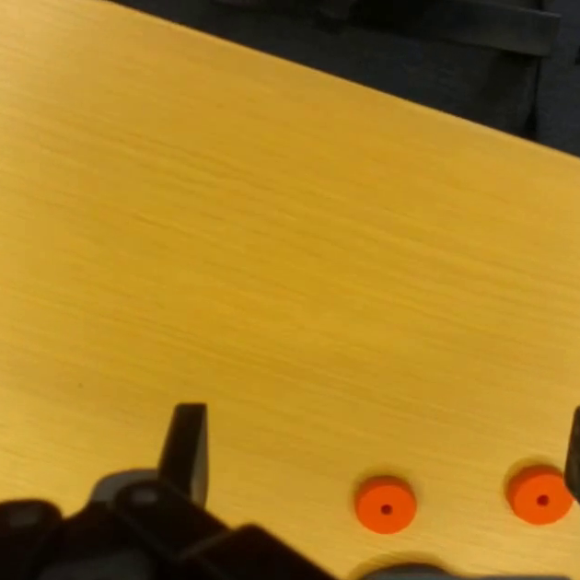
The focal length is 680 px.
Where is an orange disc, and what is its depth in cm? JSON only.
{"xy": [385, 500], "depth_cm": 41.4}
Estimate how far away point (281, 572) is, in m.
0.088
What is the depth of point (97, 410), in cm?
41.3
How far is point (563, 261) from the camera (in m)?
0.370
